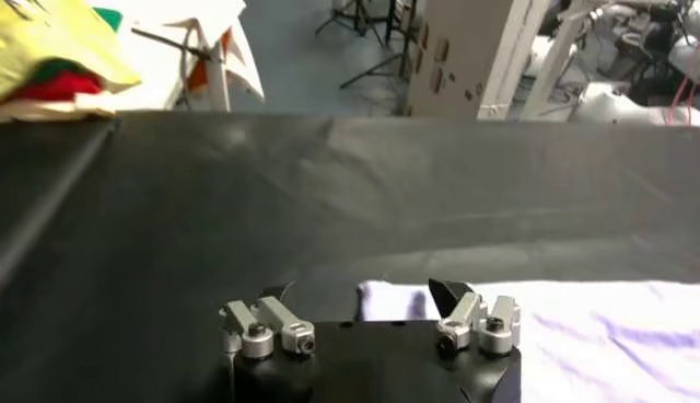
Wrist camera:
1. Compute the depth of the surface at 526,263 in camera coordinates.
I'd estimate 265 mm.
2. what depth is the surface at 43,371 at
It's roughly 184 mm from the lens.
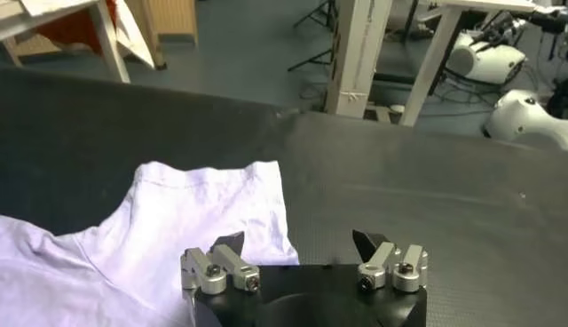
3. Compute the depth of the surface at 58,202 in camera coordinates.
I'd estimate 264 mm.
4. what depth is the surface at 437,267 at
It's roughly 240 mm from the lens.
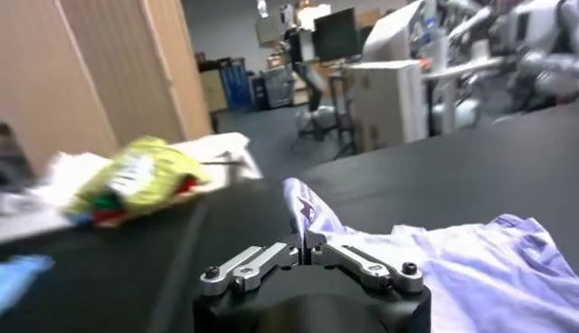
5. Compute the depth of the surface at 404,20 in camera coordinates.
I'd estimate 2321 mm.
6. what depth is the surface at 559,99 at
It's roughly 1852 mm from the lens.
